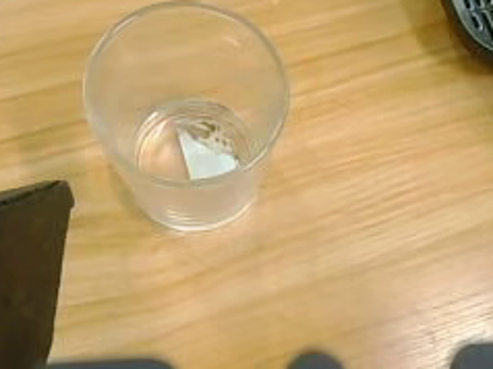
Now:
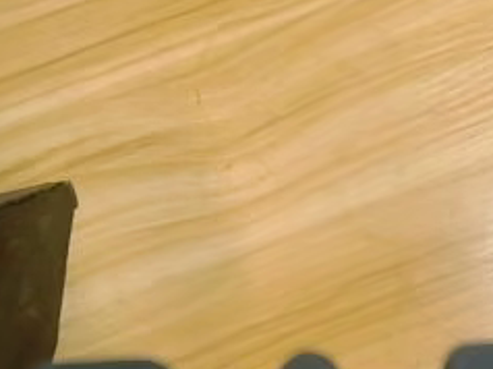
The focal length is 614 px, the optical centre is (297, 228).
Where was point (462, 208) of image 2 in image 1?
[367, 298]
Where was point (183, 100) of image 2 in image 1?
[115, 188]
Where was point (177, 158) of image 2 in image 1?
[104, 241]
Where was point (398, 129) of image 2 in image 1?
[311, 225]
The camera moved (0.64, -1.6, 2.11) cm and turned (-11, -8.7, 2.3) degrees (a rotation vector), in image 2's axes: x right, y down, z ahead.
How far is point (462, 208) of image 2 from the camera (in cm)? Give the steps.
Same point in image 1: (367, 298)
Lens distortion: small
With the camera's turn undone = (367, 298) rotated by (11, 8.7, -2.3) degrees = (464, 175)
Shift in y = 175 − 208 = -33 px
Pixels from centre = 175 − 228 = -53 px
Depth = (focal length × move down − pixels from centre × move ahead) / shift = (614 × (-1.6) − (-53) × 2.11) / (-33) = (-982.4 − (-111.83)) / (-33) = -870.57 / (-33) = 26.4 cm
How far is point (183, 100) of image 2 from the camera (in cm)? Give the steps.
Same point in image 1: (115, 188)
Lens distortion: small
With the camera's turn undone = (115, 188) rotated by (11, 8.7, -2.3) degrees = (205, 75)
Shift in y = 75 − 100 = -25 px
Pixels from centre = 75 − 228 = -153 px
Depth = (focal length × move down − pixels from centre × move ahead) / shift = (614 × (-1.6) − (-153) × 2.11) / (-25) = (-982.4 − (-322.83)) / (-25) = -659.57 / (-25) = 26.4 cm
